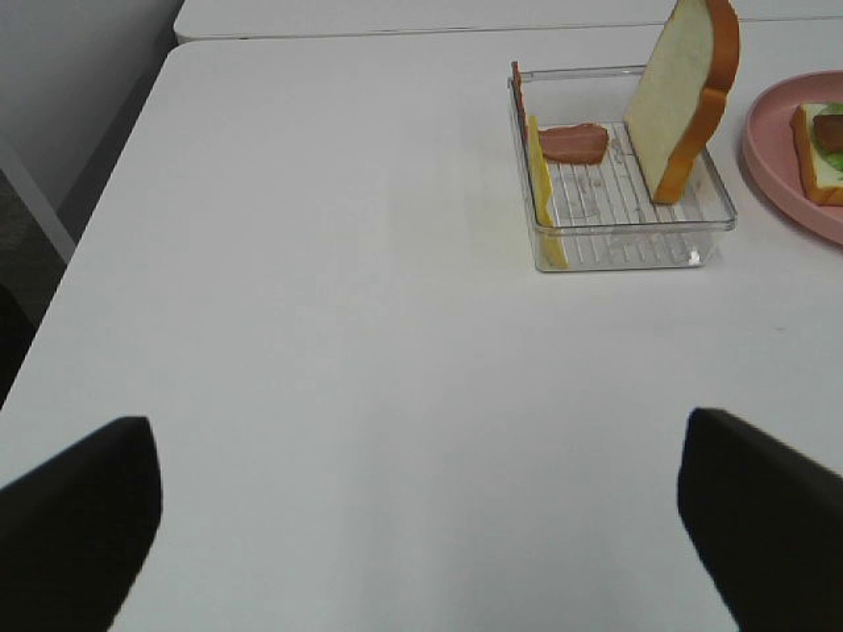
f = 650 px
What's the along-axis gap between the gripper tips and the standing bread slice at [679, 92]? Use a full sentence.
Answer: Projected onto the approach axis, the distance from the fingertips to the standing bread slice at [679, 92] comes to 38.5 cm.
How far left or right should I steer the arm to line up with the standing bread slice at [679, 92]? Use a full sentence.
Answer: Seen from the wrist camera, the standing bread slice at [679, 92] is offset from the fingertips by 19.2 cm to the right.
